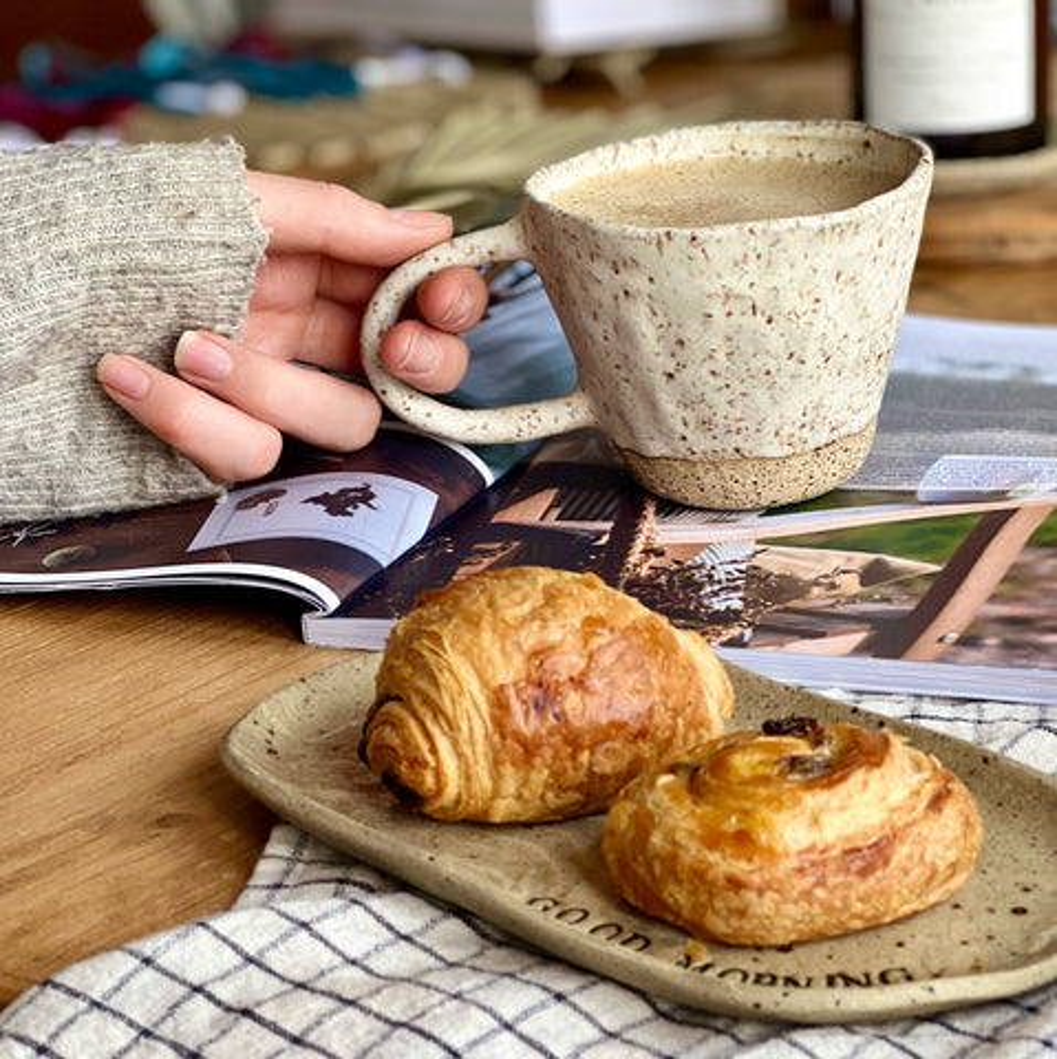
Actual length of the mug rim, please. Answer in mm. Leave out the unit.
93
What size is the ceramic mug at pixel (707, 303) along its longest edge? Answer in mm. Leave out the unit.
121
